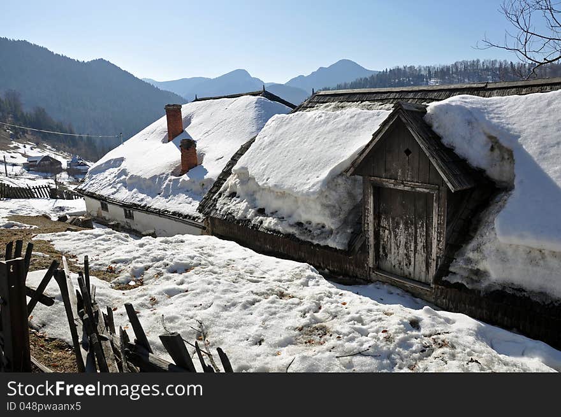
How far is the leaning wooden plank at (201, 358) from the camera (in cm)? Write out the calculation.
Edge pixels: (195, 341), (213, 372)
Real size: about 33.1 cm
Size in pixels = sqrt((213 - 195)^2 + (372 - 341)^2) = 36 px
Focal length: about 380 px
Depth = focal length * real size / size in pixels = 380 * 33.1 / 36 = 349.4 cm
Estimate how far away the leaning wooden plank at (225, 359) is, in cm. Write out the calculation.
Edge pixels: (220, 347), (229, 372)
Real size: about 25.0 cm
Size in pixels = sqrt((229 - 220)^2 + (372 - 347)^2) = 27 px
Depth = focal length * real size / size in pixels = 380 * 25.0 / 27 = 351.9 cm
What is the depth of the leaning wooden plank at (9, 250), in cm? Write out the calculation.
Edge pixels: (10, 241), (7, 260)
Real size: about 24.0 cm
Size in pixels = sqrt((10 - 7)^2 + (260 - 241)^2) = 19 px
Depth = focal length * real size / size in pixels = 380 * 24.0 / 19 = 480.0 cm
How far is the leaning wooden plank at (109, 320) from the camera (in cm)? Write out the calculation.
Edge pixels: (107, 306), (111, 335)
Real size: about 33.2 cm
Size in pixels = sqrt((111 - 107)^2 + (335 - 306)^2) = 29 px
Depth = focal length * real size / size in pixels = 380 * 33.2 / 29 = 435.0 cm
